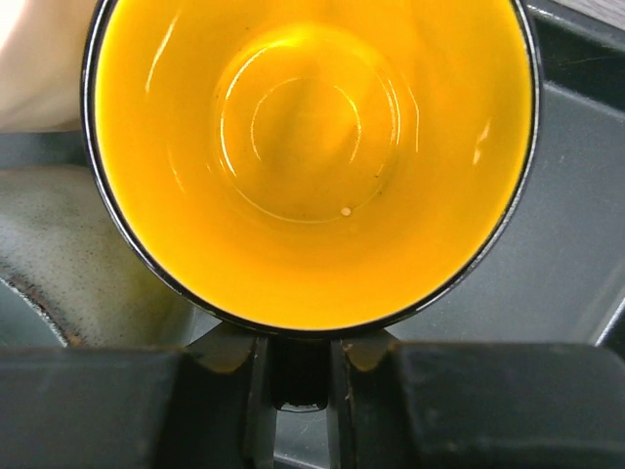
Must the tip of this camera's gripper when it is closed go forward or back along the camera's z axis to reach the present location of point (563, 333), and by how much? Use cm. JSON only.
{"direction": "forward", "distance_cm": 2.8}

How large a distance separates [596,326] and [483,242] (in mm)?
141

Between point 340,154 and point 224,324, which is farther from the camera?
point 340,154

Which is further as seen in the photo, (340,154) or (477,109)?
(340,154)

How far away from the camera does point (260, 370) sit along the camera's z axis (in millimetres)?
84

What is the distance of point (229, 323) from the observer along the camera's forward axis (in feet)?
0.31

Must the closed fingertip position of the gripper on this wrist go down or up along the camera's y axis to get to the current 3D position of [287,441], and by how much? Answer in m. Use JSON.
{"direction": "down", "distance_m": 0.086}

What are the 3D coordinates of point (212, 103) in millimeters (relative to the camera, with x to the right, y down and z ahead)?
(-30, -43, 121)

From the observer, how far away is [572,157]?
6.14 inches

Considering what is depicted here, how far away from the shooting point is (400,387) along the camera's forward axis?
4.3 cm

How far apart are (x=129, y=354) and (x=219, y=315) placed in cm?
5.0

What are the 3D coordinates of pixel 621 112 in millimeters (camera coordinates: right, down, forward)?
(125, -50, 150)

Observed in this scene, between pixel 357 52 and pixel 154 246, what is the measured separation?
0.297ft

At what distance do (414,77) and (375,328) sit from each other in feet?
0.25

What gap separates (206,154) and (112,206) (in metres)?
0.05

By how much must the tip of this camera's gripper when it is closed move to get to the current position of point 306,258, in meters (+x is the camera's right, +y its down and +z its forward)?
(0.002, -0.012, -0.035)

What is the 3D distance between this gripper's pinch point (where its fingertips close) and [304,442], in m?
0.10

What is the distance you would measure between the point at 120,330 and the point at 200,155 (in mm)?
55

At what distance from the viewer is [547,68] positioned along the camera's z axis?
14.3cm

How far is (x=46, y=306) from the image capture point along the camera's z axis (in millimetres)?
85

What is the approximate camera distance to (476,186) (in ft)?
0.30

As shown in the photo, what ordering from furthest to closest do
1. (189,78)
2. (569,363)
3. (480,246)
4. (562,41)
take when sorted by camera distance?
(562,41)
(189,78)
(480,246)
(569,363)

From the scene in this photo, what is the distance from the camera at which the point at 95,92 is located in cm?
7.6

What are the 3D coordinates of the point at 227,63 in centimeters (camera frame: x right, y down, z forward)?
(-2.5, -5.4, 11.8)

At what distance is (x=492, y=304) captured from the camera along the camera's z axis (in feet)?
0.57

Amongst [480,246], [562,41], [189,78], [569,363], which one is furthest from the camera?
[562,41]

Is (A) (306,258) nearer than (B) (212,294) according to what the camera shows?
No
